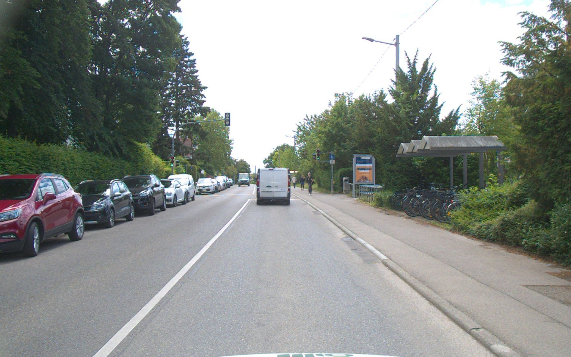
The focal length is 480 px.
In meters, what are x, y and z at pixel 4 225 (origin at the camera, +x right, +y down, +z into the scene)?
(-5.42, 0.89, 9.10)

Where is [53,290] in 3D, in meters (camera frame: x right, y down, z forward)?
(-3.21, 1.49, 6.52)

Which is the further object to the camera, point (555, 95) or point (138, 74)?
point (138, 74)

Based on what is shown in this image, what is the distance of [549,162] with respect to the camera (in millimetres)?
8514

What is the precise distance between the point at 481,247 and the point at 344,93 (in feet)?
127

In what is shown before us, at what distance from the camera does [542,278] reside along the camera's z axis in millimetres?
7094

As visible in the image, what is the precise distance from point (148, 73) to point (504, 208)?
953 inches

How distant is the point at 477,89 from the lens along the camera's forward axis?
1874 cm

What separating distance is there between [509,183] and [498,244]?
3.10 metres

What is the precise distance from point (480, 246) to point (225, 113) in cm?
3159

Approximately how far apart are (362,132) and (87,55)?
807 inches

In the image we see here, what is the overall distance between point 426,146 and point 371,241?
947cm

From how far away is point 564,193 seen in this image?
8.19 m

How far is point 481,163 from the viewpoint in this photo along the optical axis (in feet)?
67.2

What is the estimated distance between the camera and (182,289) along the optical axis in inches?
256

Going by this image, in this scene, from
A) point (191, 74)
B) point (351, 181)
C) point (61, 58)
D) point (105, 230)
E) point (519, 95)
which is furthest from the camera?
point (191, 74)

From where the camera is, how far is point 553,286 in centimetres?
655

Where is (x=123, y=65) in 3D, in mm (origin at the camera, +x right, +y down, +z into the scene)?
(-10315, -6539, 29789)

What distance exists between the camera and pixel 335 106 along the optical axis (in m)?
43.2

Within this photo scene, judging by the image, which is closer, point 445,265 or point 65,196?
point 445,265

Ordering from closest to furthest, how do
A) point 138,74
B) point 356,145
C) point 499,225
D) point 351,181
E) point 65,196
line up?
point 499,225 < point 65,196 < point 138,74 < point 356,145 < point 351,181

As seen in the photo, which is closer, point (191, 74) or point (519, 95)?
point (519, 95)

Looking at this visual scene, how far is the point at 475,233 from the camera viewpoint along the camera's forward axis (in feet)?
40.1
